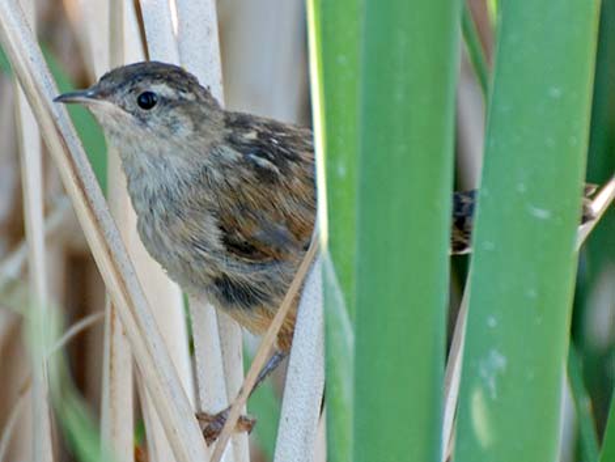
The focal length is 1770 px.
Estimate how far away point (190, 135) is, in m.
0.418
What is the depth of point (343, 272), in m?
0.291
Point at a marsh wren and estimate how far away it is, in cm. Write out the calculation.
Location: (216, 187)
Opposite edges: (98, 81), (463, 250)
Apparent span = sqrt((463 - 98)^2 + (250 - 81)^2) = 402 px
Physical span: about 9.4 cm
Distance = focal length * physical span / apparent span = 1770 * 9.4 / 402 = 41.4 cm
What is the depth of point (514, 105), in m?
0.269
